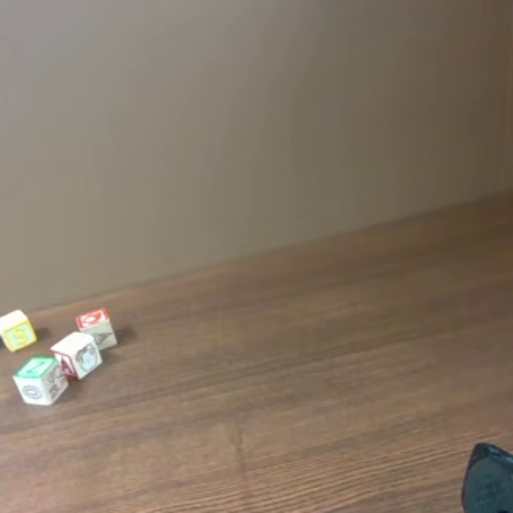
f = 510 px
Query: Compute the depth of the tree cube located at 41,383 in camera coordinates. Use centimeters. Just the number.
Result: 43.0
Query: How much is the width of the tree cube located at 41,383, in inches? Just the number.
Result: 1.4
